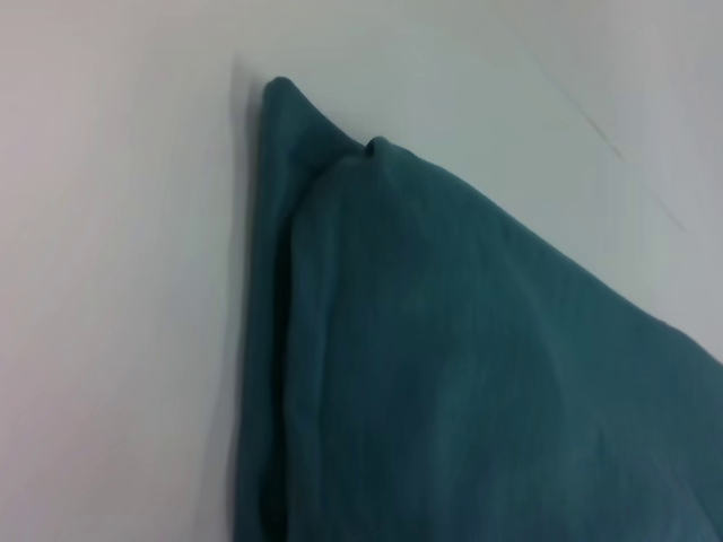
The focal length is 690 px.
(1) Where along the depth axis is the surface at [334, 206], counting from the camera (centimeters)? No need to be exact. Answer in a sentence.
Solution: The range from the camera to the surface at [334, 206] is 22 cm.
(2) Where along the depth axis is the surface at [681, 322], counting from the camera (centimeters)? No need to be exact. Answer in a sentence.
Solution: The distance from the camera to the surface at [681, 322] is 49 cm.
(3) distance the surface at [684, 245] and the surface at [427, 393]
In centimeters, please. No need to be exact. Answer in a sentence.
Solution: The distance separating the surface at [684, 245] and the surface at [427, 393] is roughly 42 cm.
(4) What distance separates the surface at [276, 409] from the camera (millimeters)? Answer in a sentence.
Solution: Looking through the camera, the surface at [276, 409] is about 198 mm away.
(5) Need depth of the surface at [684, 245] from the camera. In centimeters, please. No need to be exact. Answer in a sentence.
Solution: From the lens, the surface at [684, 245] is about 55 cm away.
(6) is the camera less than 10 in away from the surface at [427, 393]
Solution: Yes.
